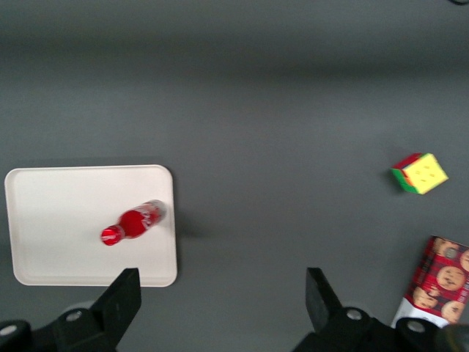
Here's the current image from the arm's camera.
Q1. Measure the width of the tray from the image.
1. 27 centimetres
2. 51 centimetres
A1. 1.

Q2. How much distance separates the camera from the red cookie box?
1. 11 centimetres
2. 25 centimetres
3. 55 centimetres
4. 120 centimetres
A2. 3.

